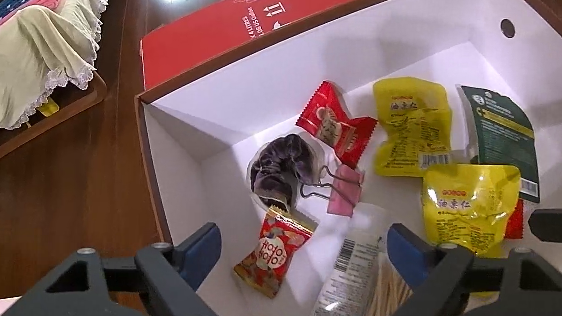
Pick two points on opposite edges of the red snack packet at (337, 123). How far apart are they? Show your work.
True size: about 6.8 cm
Endpoints: (309, 100), (365, 146)
Size in pixels = sqrt((365 - 309)^2 + (146 - 100)^2) = 72 px
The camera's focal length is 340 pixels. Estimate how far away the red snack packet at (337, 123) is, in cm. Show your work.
Depth = focal length * true size / size in pixels = 340 * 6.8 / 72 = 32.1 cm
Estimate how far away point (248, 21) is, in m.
0.418
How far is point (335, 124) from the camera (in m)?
0.292
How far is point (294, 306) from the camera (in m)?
0.257
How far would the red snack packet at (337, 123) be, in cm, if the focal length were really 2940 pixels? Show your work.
Depth = focal length * true size / size in pixels = 2940 * 6.8 / 72 = 277.7 cm
